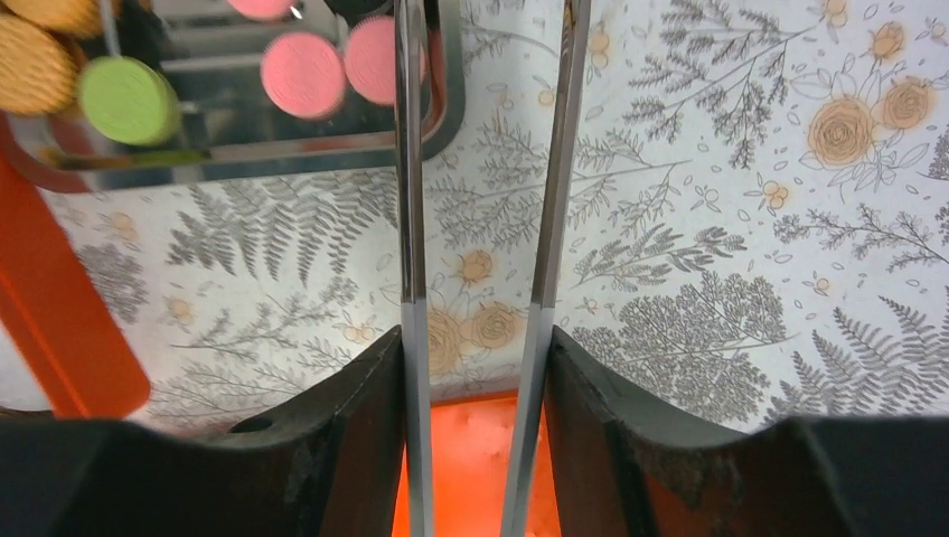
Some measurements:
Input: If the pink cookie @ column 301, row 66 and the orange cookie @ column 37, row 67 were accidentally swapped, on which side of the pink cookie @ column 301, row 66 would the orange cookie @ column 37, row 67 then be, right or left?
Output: right
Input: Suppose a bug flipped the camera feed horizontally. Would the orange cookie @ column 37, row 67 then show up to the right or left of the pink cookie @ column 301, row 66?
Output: right
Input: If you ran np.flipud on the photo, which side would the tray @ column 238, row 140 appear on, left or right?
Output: left
